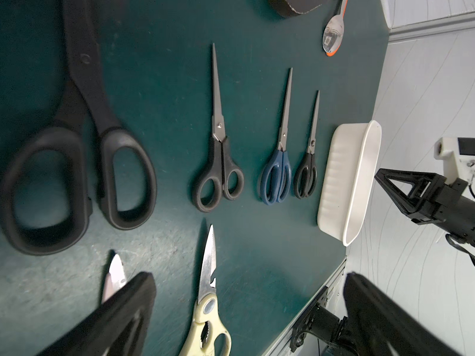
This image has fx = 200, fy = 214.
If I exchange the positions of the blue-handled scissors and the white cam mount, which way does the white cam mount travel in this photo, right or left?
Left.
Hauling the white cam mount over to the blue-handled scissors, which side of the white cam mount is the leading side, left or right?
Left.
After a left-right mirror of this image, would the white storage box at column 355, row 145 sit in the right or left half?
Left.
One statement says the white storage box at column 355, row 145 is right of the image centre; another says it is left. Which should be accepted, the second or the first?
The first.
